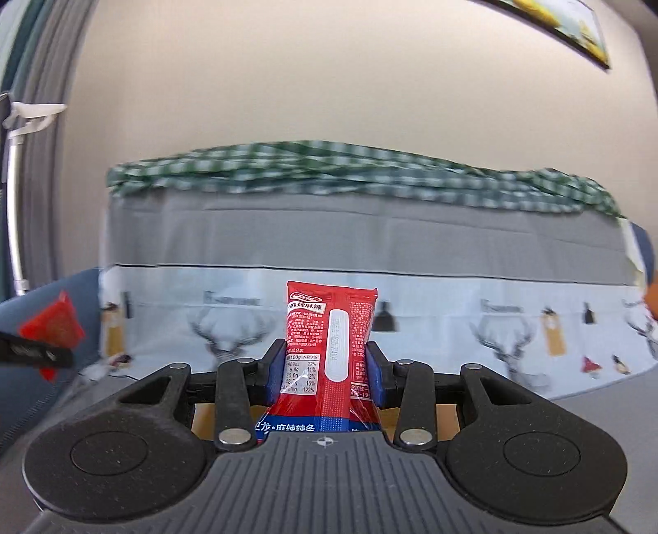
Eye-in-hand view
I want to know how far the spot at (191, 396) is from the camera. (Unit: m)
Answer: 0.082
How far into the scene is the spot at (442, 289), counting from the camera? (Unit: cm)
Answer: 65.4
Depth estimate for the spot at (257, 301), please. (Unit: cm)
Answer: 64.3
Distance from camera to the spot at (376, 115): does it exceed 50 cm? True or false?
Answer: True.
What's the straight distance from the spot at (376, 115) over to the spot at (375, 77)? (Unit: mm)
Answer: 128
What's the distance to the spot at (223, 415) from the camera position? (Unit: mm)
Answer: 64
